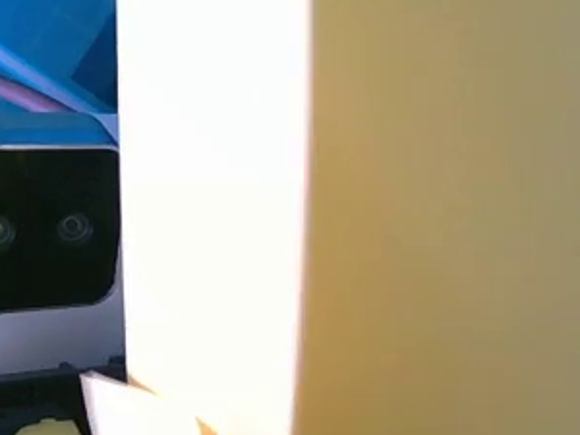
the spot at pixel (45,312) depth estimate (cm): 17.8
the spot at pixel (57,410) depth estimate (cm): 15.8
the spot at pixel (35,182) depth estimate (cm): 16.2
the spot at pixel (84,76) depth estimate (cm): 71.0
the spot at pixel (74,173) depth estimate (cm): 16.5
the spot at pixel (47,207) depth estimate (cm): 16.5
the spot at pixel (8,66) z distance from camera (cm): 67.9
